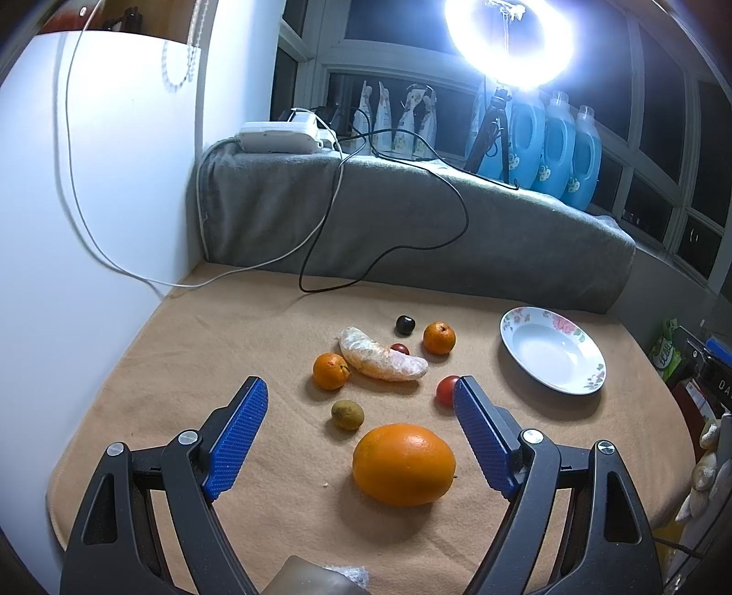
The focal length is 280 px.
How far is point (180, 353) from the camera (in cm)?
27.8
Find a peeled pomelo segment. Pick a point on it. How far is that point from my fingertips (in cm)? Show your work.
Where the fingertips would meet: at (360, 378), depth ≈ 13.1 cm
Peeled pomelo segment: at (382, 356), depth ≈ 29.2 cm
Ahead = object depth - fingertip depth = 29.2 - 13.1 = 16.1 cm
Right of the fingertips ≈ 2.3 cm
Down from the fingertips ≈ 1.9 cm
Total distance = √(ahead² + right² + down²) = √(16.1² + 2.3² + 1.9²) = 16.4 cm
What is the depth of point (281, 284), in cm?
42.4
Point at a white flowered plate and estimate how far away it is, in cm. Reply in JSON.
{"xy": [552, 350], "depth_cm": 34.5}
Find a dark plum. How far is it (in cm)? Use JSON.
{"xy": [405, 324], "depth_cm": 35.5}
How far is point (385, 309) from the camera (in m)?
0.40
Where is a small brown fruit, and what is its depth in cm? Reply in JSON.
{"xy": [347, 414], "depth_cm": 23.2}
